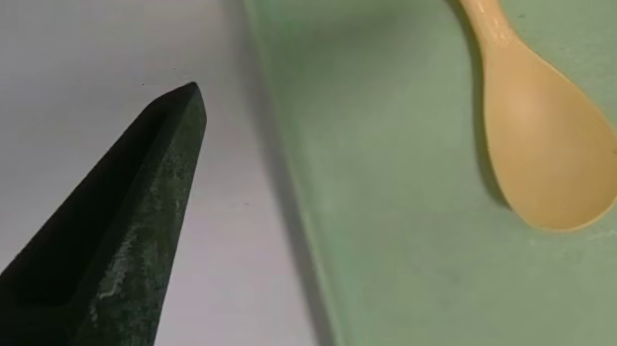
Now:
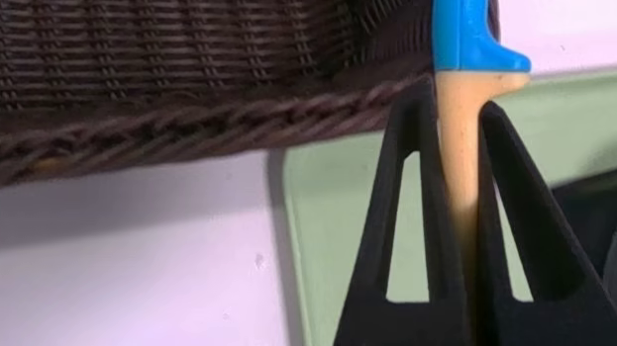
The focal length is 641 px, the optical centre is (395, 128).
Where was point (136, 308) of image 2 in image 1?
out of view
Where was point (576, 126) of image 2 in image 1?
out of view
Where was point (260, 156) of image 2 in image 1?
out of view
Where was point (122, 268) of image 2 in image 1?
out of view
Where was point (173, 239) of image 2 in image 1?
out of view
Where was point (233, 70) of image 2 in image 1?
out of view
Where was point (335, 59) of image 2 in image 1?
out of view
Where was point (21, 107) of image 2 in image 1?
out of view
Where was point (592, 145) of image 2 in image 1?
out of view
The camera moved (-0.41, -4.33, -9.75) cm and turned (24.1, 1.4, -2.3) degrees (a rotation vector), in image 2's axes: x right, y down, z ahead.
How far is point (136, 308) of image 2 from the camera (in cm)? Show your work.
In image 1: out of view, so can't triangulate
Depth ≈ 27.5 cm
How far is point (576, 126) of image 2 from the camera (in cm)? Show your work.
In image 1: out of view, so can't triangulate
Depth ≈ 32.7 cm
